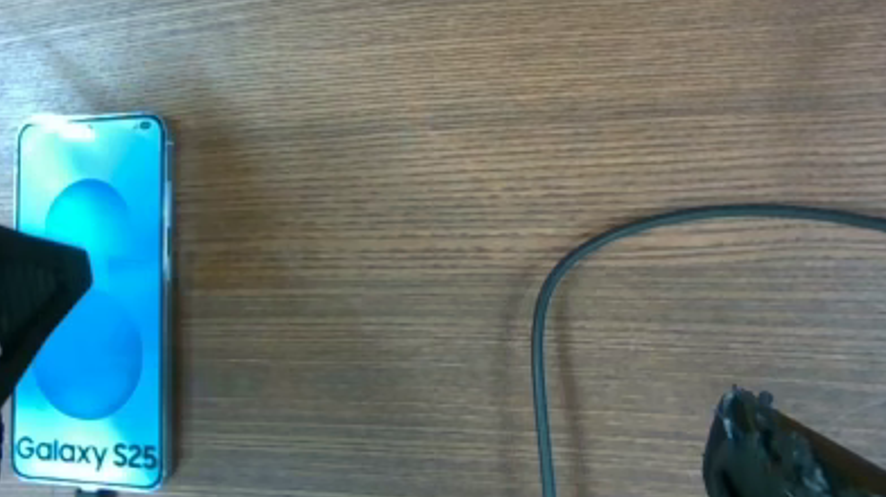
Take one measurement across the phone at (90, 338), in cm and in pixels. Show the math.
Real size ≈ 14.4 cm
Edge pixels: (89, 486), (93, 118)
Size in the image = √((93 - 89)² + (486 - 118)²) = 368 px
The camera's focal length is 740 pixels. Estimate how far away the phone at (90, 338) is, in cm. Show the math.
Distance from the camera = focal length × real size / size in the image = 740 × 14.4 / 368 = 29.0 cm
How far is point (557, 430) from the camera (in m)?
0.254
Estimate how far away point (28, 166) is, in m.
0.305
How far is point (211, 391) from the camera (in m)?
0.282
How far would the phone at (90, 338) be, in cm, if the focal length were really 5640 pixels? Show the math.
Distance from the camera = focal length × real size / size in the image = 5640 × 14.4 / 368 = 220.7 cm
